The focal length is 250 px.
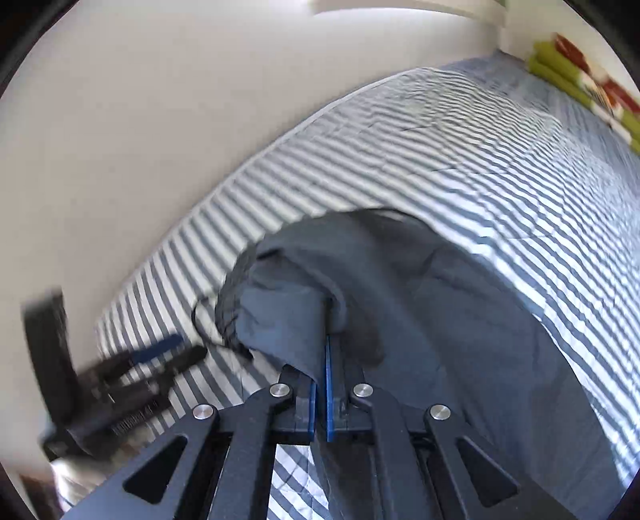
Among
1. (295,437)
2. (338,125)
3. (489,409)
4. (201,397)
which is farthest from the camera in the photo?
(338,125)

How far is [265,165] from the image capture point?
29.6 centimetres

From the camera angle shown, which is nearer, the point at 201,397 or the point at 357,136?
the point at 201,397

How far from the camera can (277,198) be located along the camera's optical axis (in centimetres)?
26.2

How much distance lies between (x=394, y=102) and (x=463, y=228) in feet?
0.856

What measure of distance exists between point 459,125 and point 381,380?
34.9 centimetres

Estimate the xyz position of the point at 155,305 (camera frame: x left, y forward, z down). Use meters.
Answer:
(0.184, 0.233, 0.032)

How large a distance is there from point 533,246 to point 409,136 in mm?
203

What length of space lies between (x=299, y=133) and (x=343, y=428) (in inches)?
13.98

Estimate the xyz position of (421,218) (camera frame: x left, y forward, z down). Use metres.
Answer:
(-0.093, 0.213, -0.054)

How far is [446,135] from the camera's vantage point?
26.2 cm

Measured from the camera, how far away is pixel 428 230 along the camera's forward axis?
0.198 m

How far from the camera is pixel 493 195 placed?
20.8 cm

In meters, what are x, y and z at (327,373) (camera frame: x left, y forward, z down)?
(-0.003, 0.087, 0.036)

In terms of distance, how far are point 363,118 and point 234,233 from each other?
0.245m

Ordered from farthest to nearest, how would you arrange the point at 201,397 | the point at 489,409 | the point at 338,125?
the point at 338,125 → the point at 201,397 → the point at 489,409

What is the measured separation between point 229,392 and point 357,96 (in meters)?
0.449

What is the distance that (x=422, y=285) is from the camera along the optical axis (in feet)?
0.577

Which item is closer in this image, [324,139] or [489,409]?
[489,409]

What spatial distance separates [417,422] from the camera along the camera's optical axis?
0.062m

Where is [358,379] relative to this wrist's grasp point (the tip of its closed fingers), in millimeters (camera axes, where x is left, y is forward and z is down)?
(-13, -46, 1)

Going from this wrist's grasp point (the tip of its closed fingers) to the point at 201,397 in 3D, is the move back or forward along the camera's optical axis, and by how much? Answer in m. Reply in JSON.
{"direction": "forward", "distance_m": 0.049}

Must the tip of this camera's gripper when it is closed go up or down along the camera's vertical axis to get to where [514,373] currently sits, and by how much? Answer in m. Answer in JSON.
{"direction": "down", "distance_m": 0.033}

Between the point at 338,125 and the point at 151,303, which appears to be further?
the point at 338,125

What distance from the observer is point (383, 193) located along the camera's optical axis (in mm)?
236

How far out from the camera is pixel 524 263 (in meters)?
0.166

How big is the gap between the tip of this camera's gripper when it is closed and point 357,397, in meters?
0.058
